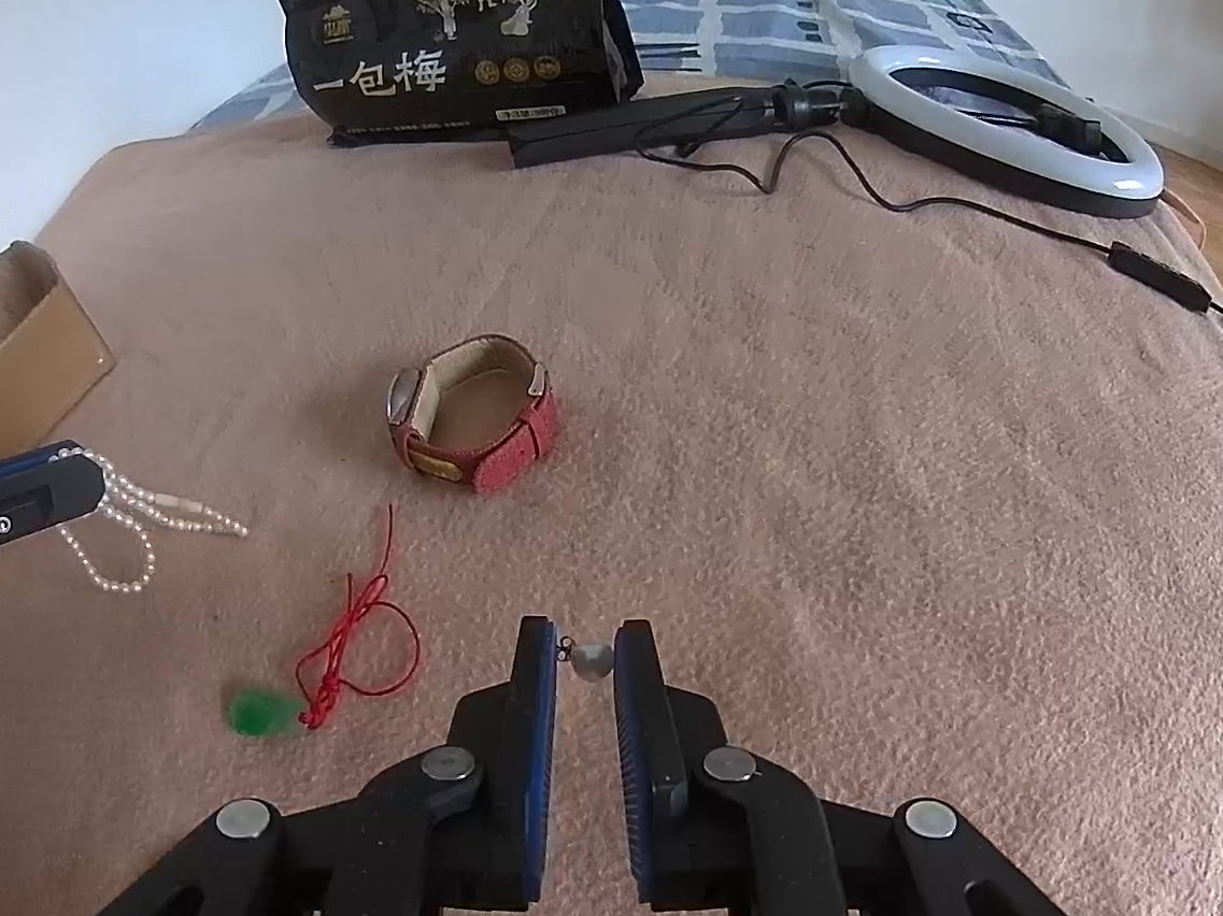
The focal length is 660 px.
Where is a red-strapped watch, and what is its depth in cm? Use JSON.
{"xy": [474, 416], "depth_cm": 24.2}
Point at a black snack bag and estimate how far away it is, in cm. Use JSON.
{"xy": [469, 28], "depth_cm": 34.3}
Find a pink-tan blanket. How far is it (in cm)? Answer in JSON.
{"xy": [977, 523], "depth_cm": 18.7}
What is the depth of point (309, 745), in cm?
17.3
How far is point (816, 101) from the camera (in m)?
0.358
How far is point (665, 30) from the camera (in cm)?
57.4
